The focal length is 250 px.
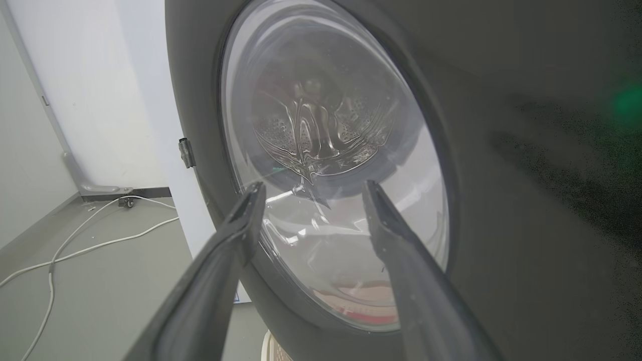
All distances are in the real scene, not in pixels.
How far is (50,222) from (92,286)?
43.7 cm

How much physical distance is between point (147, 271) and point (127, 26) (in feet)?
2.306

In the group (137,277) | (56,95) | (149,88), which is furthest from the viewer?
(56,95)

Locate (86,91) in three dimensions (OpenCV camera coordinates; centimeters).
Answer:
(-84.2, -30.0, 86.6)

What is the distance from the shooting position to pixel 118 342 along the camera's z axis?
1.818ft

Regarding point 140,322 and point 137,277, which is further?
point 137,277

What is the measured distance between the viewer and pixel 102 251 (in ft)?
2.679

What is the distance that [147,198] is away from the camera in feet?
3.567

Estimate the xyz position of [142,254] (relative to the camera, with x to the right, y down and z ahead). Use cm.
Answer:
(-58.0, 27.0, 80.3)

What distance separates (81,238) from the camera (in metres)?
0.876

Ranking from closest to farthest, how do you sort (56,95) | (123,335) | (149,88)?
1. (149,88)
2. (123,335)
3. (56,95)

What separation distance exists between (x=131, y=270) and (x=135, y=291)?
0.098m

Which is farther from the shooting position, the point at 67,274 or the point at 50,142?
the point at 50,142

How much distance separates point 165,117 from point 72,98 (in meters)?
0.850

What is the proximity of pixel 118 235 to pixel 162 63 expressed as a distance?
2.755 feet

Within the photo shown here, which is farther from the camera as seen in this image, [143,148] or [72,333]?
[143,148]

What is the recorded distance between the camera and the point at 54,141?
0.910m

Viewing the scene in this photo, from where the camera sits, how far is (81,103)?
0.884 metres

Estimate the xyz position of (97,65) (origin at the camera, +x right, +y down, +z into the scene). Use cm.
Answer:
(-77.0, -37.5, 82.9)

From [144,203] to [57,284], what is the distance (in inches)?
16.38

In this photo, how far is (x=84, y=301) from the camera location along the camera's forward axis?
0.653 meters

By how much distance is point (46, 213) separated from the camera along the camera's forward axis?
88.0 cm

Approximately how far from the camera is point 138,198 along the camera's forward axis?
1.074 meters
